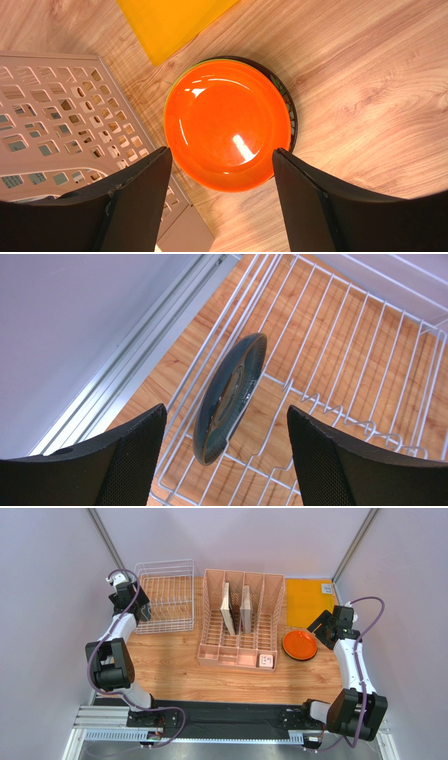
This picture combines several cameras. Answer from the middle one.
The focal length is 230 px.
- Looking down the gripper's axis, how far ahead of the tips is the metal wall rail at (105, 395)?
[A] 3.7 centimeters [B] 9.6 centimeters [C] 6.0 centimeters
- B
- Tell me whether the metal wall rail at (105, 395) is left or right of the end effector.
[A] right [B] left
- B
